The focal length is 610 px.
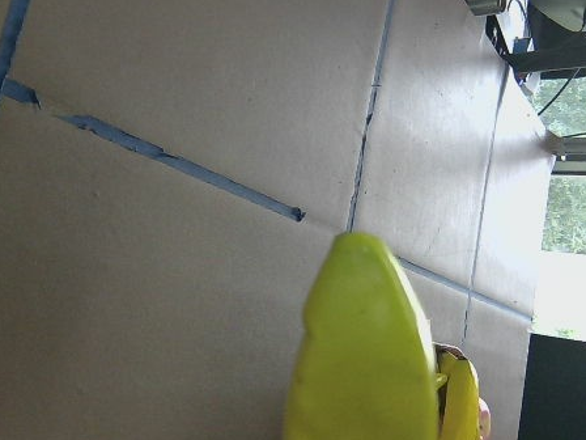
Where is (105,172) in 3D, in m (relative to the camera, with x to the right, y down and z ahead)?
(-0.122, -0.031, 0.400)

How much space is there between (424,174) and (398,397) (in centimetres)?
69.6

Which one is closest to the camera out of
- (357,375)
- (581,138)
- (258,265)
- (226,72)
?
(357,375)

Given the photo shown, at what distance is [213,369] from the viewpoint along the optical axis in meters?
0.496

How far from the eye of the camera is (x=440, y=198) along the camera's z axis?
33.41 inches

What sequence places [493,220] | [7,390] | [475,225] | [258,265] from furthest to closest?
[493,220] → [475,225] → [258,265] → [7,390]

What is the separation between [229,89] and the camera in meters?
0.488

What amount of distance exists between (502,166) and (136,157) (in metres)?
0.804

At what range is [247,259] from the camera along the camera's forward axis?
20.54 inches

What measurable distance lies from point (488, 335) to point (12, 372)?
0.868 metres

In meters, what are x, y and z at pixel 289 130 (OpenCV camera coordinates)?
(-0.003, -0.082, 0.555)

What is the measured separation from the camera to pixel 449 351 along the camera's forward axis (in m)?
0.773

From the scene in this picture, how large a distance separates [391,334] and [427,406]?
0.017 metres

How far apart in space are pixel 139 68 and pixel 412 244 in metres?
0.469

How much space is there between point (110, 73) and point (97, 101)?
2.1cm

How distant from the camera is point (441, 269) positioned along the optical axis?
34.01 inches

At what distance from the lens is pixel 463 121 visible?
2.955 ft

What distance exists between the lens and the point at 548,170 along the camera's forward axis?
1.330 meters

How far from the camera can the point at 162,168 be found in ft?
1.438

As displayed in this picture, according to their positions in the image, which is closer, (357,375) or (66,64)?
(357,375)

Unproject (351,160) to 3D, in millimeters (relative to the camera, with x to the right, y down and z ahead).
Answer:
(62, -64, 646)

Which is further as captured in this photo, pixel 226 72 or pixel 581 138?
pixel 581 138

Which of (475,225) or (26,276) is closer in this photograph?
(26,276)
